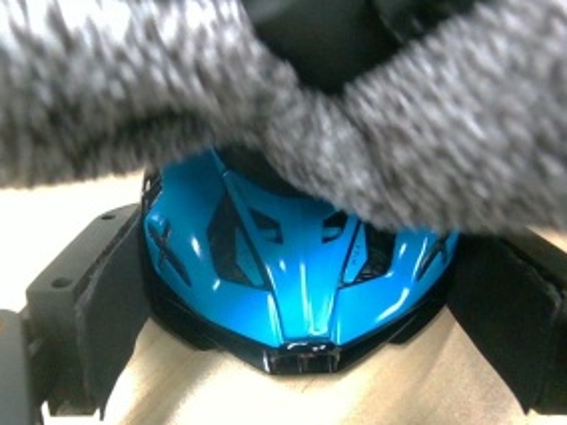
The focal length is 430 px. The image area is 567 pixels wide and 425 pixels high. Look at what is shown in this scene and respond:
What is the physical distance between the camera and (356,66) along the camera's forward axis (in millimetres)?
61

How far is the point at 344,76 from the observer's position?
62 millimetres

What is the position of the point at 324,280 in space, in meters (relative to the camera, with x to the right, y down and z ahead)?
(0.007, 0.012, 0.077)

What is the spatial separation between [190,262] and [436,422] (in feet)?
0.209

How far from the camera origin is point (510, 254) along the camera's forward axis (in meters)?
0.074

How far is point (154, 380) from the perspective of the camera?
95 mm

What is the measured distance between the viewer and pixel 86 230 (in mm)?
77

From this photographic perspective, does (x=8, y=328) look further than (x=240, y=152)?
No

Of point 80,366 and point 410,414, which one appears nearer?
point 80,366

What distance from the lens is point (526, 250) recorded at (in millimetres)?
74

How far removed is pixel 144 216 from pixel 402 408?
0.224ft

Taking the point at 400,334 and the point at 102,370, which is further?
the point at 400,334

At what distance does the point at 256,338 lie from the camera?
7.5cm

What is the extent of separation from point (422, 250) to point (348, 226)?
0.014m

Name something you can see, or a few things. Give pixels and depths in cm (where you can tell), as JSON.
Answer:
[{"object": "glossy blue toy car", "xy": [282, 264], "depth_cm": 7.7}, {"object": "cloth", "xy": [82, 84]}]

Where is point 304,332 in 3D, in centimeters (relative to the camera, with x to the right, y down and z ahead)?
(0.3, 2.1, 7.5)

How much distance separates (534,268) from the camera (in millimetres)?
71
